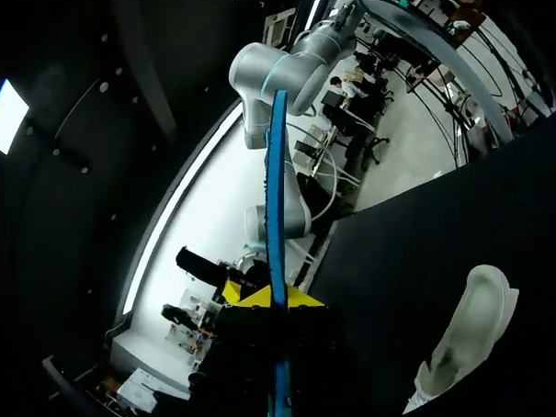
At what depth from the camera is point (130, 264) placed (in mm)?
2385

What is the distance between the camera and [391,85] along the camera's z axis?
10.870ft

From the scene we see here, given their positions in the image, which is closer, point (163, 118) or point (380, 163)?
point (163, 118)

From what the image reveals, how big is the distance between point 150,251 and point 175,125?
6.598 feet

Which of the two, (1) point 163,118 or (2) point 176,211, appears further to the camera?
(2) point 176,211

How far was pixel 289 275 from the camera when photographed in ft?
10.28

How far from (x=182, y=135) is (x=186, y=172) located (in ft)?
2.52

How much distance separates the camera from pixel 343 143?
9.983ft

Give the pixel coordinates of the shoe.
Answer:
[468, 331]

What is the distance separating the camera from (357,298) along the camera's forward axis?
0.49 m

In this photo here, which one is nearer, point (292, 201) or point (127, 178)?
point (292, 201)

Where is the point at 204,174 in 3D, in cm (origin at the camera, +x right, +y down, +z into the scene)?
(-133.5, -61.0, 332.1)

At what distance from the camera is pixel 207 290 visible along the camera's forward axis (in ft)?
9.25

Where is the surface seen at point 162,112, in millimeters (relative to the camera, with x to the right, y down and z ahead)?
(-1577, -1307, 2064)

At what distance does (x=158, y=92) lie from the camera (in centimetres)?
173.8

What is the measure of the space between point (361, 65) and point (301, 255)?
5.04 m

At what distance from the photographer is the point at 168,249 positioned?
2912 millimetres

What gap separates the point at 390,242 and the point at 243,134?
11.894ft

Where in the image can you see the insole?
(278, 188)
